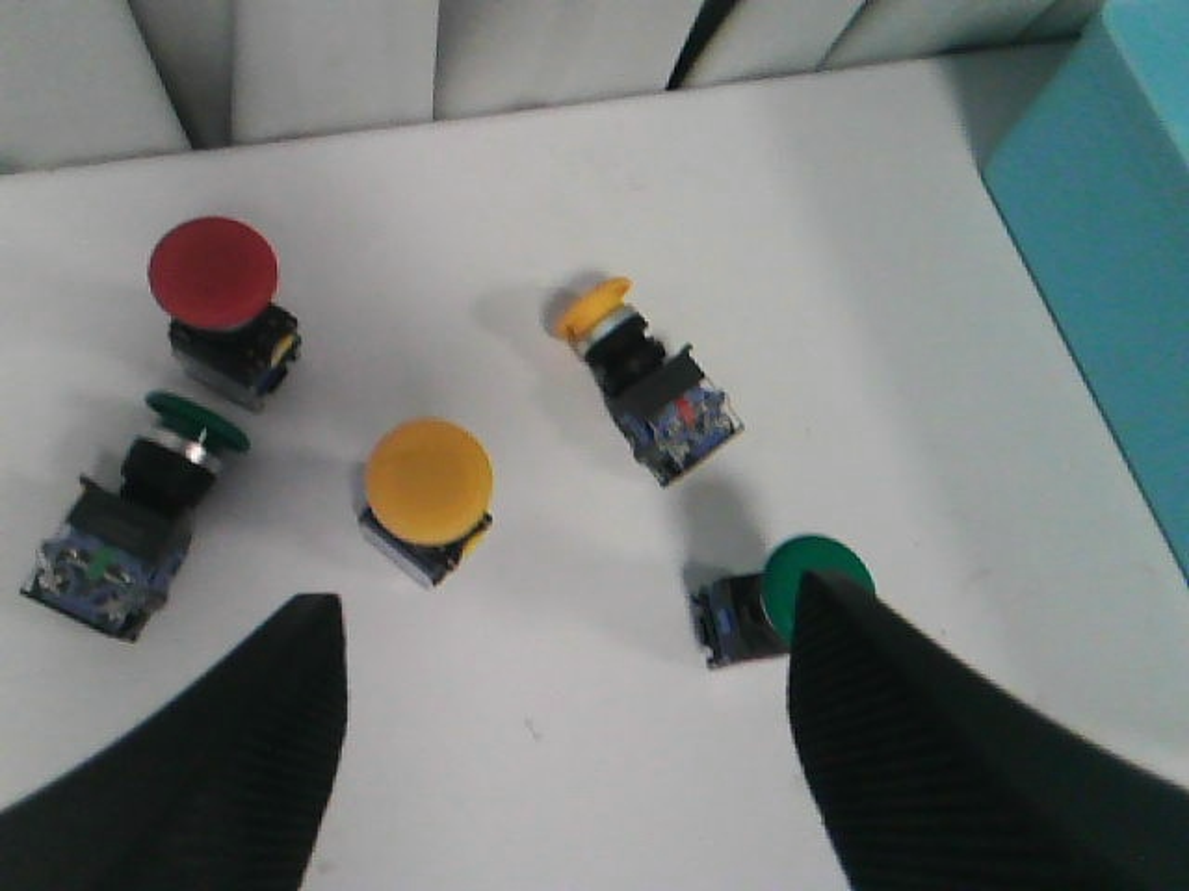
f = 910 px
[request] Which way, right or left in the image, would the red button at (212, 270) be shoved if the yellow button at (428, 481) were pushed straight into it?
[reply] left
[request] To help someone find the yellow button at (428, 481), should I tell them to look left of the red button at (212, 270) in the image?
[reply] no
